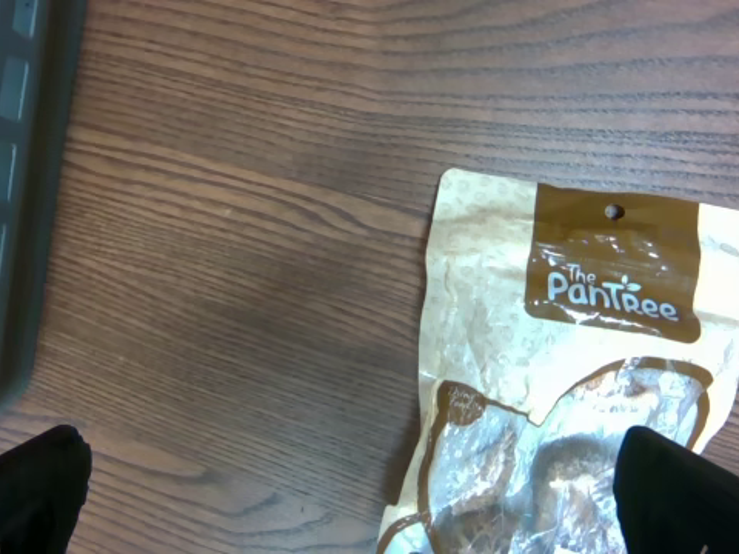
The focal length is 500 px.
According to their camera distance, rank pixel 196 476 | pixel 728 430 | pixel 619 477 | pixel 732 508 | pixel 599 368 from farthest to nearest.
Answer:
pixel 196 476
pixel 728 430
pixel 599 368
pixel 619 477
pixel 732 508

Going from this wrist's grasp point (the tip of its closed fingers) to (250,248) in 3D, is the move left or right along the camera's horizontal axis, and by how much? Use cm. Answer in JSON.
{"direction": "left", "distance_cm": 5.6}

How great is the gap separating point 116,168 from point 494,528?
0.26 m

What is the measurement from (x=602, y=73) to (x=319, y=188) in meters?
0.14

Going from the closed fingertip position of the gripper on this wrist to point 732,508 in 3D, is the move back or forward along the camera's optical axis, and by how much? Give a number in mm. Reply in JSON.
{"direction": "back", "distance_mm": 31}

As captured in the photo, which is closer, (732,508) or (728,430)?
(732,508)

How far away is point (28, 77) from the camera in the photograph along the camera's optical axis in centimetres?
21.6

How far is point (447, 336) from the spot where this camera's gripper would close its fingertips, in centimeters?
14.5

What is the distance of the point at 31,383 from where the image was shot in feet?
0.92

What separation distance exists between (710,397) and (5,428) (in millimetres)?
370

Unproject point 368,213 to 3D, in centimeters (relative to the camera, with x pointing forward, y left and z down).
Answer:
(24.8, 0.1, -3.1)

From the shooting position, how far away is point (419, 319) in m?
0.25

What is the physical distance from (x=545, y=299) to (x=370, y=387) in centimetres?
9.6

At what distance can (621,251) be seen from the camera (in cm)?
22.0

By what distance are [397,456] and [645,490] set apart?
186 mm

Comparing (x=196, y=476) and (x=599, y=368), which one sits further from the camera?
(x=196, y=476)

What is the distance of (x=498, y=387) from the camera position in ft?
0.74

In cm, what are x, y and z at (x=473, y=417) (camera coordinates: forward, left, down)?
(23.2, -4.7, 6.5)

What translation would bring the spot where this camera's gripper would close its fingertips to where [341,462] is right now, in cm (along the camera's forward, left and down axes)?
(16.4, 0.9, 6.2)

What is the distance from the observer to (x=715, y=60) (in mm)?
224

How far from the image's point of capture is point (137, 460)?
27.4cm

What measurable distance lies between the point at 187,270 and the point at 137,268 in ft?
0.10

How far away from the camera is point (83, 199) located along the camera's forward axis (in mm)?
266

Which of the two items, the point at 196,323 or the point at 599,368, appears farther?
the point at 196,323

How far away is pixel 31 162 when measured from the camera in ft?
0.77

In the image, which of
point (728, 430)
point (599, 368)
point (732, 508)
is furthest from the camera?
point (728, 430)

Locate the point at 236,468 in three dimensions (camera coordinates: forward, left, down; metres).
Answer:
(0.267, 0.073, 0.104)
